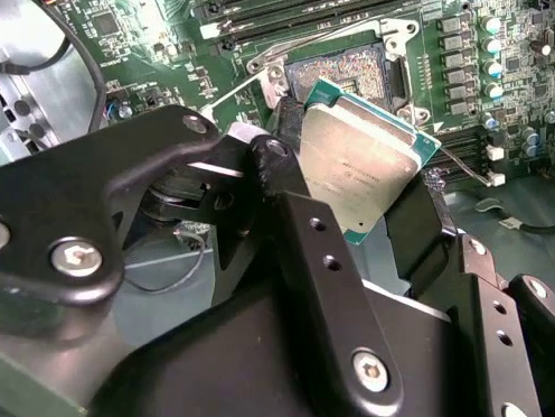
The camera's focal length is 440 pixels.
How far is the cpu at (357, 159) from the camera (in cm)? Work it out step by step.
Actual size ~ 4.3 cm
Edge pixels: (303, 114), (398, 194)
Size in pixels = sqrt((398 - 303)**2 + (194 - 114)**2) = 124 px
Depth = focal length * actual size / size in pixels = 440 * 4.3 / 124 = 15.3 cm
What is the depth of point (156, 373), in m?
0.06
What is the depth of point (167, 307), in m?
0.28
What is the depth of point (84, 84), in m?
0.28
